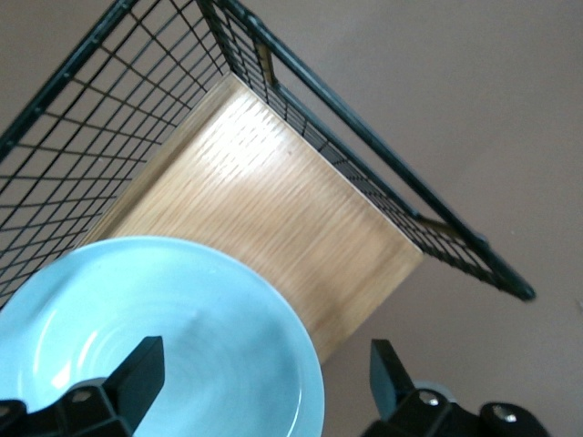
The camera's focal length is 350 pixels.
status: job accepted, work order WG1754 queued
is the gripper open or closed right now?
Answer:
open
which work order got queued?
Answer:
WG1754
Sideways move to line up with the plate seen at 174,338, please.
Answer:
5.6cm left
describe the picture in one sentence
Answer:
A wrist camera view looks past two black gripper fingers at a shiny light blue plate beside a black wire mesh basket with a wood-grain base.
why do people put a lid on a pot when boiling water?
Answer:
The lid traps heat and steam, so the water boils faster and uses less energy.
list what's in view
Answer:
A light blue plate, a black wire mesh basket or rack with a wooden board, and two black gripper fingers over a plain grey-brown surface.
